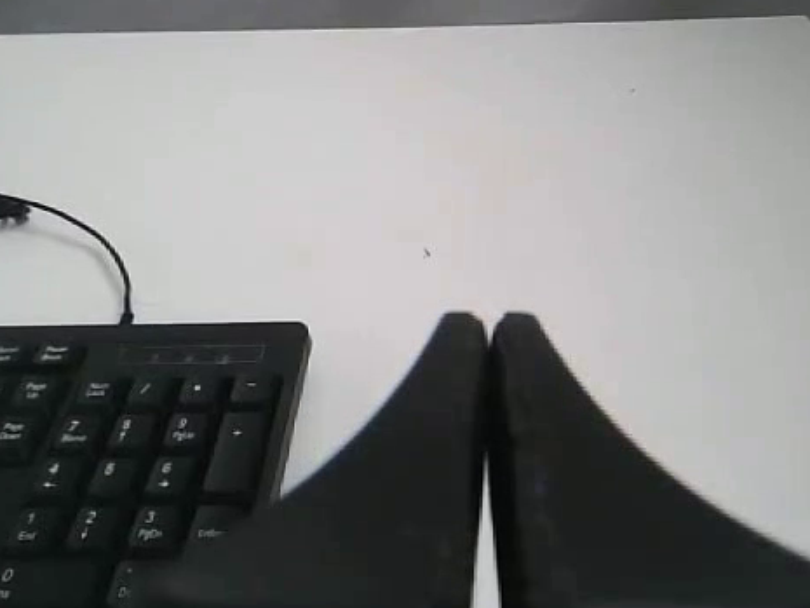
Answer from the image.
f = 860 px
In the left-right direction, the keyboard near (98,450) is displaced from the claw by 13.3 cm to the left.
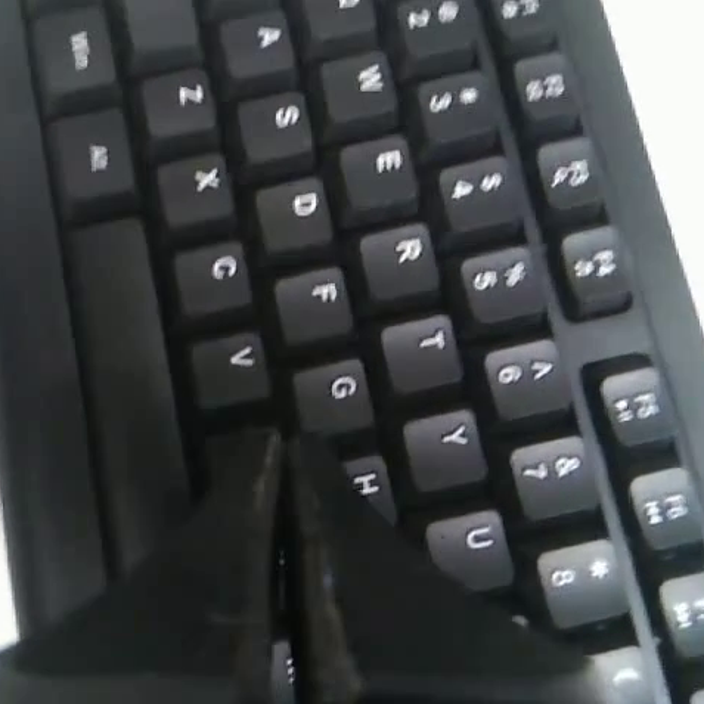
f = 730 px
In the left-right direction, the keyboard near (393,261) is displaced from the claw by 2.3 cm to the right.
